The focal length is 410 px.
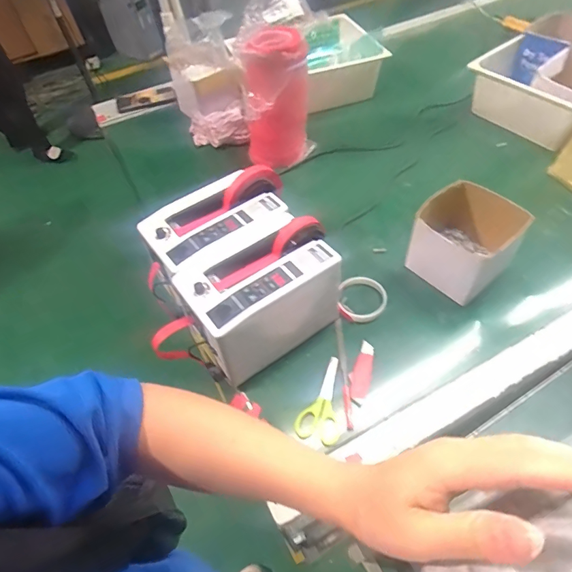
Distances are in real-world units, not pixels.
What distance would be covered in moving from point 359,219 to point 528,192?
15.11 inches

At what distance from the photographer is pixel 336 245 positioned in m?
0.731

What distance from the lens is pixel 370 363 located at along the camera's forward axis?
61.4cm

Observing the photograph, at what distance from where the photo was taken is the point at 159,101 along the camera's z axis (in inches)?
43.59

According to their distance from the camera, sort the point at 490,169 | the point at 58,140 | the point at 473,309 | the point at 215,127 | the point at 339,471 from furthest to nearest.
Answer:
the point at 58,140 > the point at 215,127 > the point at 490,169 > the point at 473,309 > the point at 339,471

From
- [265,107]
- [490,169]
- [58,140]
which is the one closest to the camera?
[265,107]

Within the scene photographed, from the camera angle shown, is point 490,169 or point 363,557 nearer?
point 490,169

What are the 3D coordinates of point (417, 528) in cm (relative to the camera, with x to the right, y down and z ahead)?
(6.2, 11.5, 19.3)

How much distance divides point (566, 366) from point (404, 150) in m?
0.560

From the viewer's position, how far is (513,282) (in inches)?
28.31

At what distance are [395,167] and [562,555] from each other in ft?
2.672

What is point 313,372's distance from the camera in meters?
0.622

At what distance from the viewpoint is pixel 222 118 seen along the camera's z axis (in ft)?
3.255

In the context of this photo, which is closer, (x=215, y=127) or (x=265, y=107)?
(x=265, y=107)

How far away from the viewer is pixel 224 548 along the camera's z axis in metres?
1.084

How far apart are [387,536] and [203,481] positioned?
133 millimetres

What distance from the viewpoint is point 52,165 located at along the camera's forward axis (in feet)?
6.938

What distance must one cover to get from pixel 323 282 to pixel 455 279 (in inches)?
8.21

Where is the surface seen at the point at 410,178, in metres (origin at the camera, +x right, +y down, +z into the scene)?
(0.269, -0.231, 0.879)

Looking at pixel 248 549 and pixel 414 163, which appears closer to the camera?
pixel 414 163

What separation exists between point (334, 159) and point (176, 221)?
1.500 ft

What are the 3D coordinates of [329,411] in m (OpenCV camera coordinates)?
(0.061, 0.178, 0.579)

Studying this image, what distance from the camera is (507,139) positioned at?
948 mm
